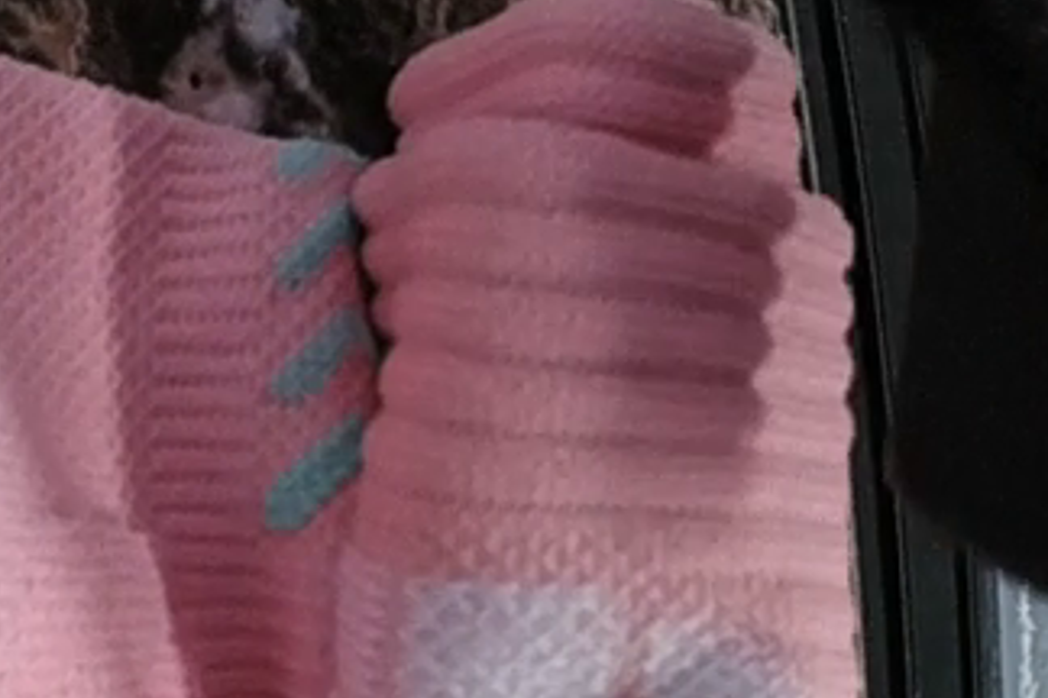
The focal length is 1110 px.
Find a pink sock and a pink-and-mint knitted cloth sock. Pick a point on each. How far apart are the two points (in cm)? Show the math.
Pink sock: pixel (596, 660), depth ≈ 7.0 cm
Pink-and-mint knitted cloth sock: pixel (27, 660), depth ≈ 6.3 cm
Difference in the image plane ≈ 3.6 cm
Depth difference = 7.0 - 6.3 = 0.7 cm
Straight-line distance = √(difference in the image plane² + depth difference²) = √(3.6² + 0.7²) = 3.7 cm
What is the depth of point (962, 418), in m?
0.064
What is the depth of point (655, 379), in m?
0.073
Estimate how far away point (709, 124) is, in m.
0.078
